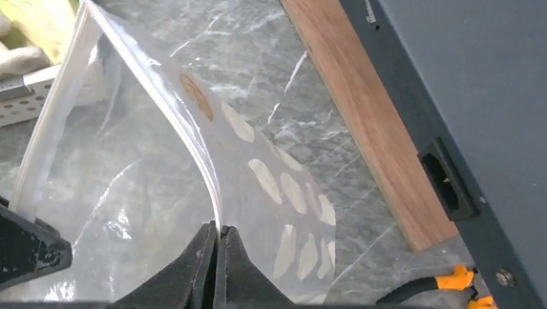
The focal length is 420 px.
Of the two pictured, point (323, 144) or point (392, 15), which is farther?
point (323, 144)

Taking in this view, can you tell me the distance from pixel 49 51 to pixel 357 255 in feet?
1.114

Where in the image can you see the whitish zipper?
(171, 113)

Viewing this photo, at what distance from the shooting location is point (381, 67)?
0.190m

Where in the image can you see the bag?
[137,175]

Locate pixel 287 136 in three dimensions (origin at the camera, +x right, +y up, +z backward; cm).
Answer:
(1.4, 1.8, -43.2)

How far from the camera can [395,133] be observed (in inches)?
17.12

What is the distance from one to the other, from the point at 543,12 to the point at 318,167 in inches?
11.04

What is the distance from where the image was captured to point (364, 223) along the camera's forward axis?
410 millimetres

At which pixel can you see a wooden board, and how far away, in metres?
(357, 99), 0.444 metres

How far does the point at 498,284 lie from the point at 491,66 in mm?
81

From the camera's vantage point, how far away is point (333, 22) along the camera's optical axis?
47.5cm

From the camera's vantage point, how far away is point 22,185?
176 millimetres

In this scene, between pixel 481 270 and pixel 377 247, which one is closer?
pixel 481 270

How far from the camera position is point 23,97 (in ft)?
1.162

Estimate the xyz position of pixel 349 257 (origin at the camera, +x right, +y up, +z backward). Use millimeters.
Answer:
(72, -98, -395)

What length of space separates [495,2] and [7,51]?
1.136ft

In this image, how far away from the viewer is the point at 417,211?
40.8 centimetres

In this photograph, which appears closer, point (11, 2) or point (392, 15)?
point (392, 15)

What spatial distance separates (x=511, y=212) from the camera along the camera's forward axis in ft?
0.460
